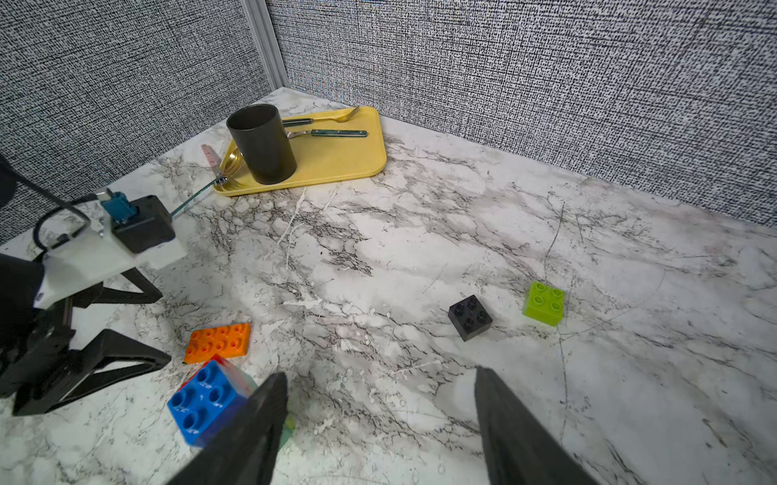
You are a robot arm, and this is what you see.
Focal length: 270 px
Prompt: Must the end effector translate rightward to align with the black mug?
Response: Nope

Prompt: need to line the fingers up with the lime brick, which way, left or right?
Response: Right

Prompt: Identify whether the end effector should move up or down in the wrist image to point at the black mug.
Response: Up

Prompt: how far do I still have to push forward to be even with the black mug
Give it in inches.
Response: 14.6 inches

